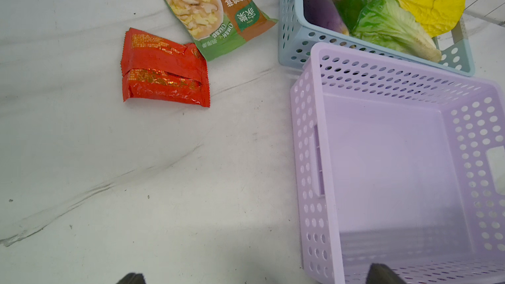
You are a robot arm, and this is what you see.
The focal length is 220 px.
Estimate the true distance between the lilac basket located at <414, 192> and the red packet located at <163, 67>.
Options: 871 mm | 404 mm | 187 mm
404 mm
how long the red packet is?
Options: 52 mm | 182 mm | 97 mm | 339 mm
97 mm
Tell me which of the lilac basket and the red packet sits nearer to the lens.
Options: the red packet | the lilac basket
the red packet
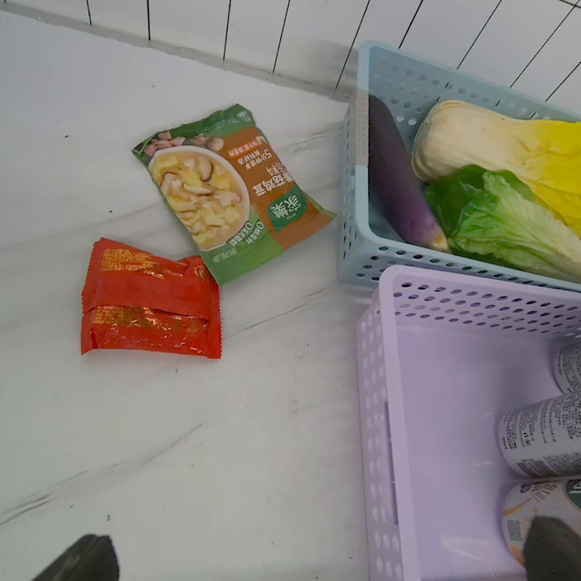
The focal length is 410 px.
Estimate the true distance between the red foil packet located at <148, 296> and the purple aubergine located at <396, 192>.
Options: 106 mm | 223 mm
223 mm
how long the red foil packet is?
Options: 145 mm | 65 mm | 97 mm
97 mm
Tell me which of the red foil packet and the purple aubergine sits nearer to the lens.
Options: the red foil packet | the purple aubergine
the red foil packet
